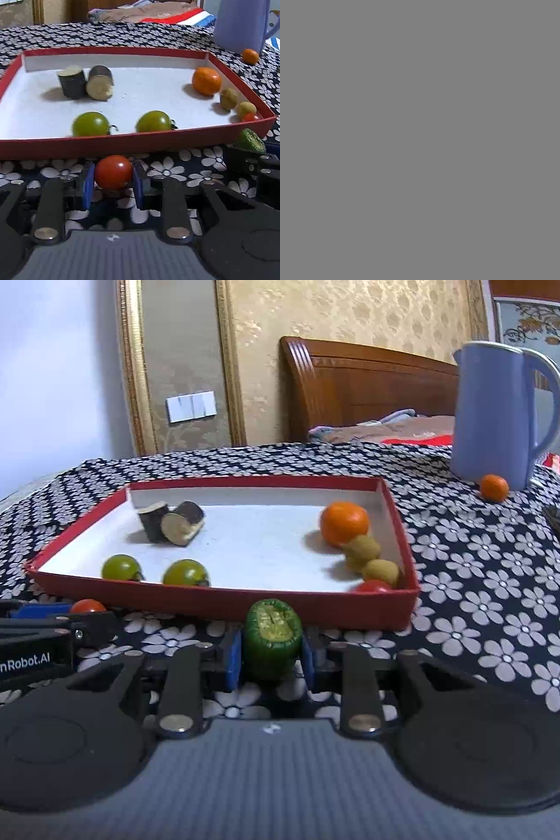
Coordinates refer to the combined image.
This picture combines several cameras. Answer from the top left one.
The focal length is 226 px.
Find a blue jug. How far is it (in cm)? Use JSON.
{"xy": [242, 12], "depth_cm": 47.6}
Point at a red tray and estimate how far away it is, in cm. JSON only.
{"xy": [130, 144], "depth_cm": 19.5}
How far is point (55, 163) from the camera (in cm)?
19.9
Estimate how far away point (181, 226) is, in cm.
6.3
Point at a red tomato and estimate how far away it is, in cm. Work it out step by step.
Location: (114, 172)
Opposite edges: (113, 155), (113, 191)
Apparent size = 191 - 155 = 36 px
True size ≈ 2.3 cm
Distance from the camera = focal length × true size / apparent size = 226 × 2.3 / 36 = 14.4 cm
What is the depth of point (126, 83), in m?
0.322
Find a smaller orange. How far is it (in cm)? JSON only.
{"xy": [250, 56], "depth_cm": 44.9}
